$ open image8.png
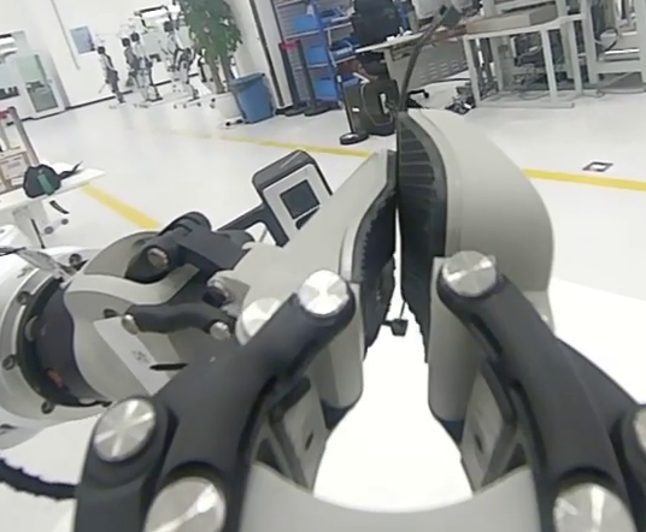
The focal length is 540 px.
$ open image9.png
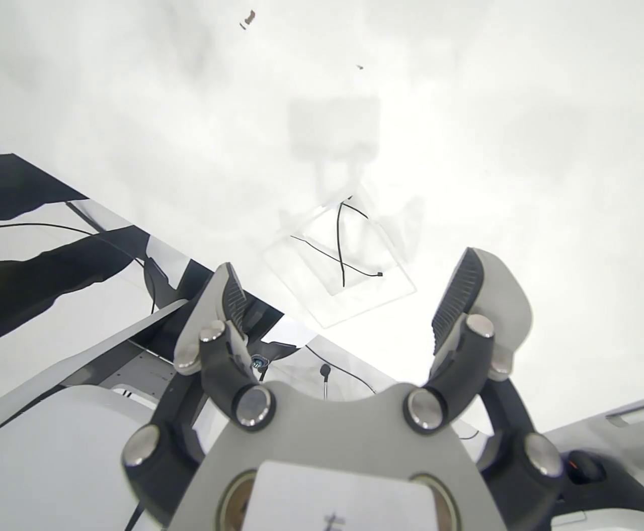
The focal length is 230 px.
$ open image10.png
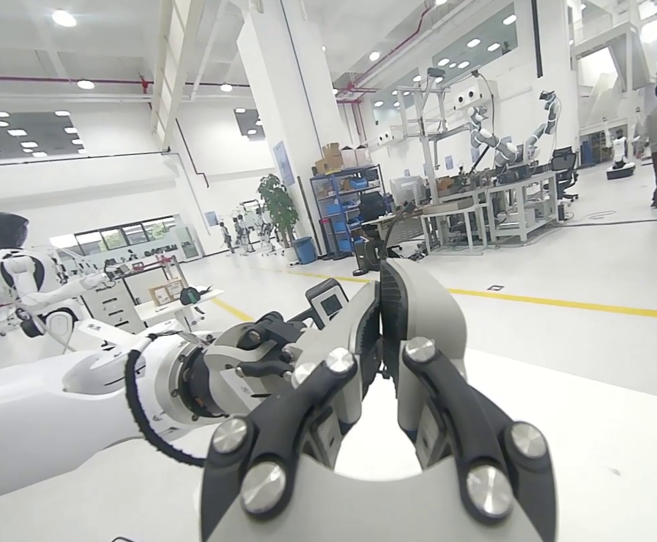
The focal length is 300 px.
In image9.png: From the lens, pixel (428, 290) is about 0.22 m away.
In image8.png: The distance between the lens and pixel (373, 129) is 4.17 m.
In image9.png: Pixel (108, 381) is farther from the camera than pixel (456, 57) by 0.30 m.
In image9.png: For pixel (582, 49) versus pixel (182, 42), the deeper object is pixel (182, 42).
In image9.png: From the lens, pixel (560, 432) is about 1.32 m away.
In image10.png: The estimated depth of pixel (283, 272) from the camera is 5.51 m.
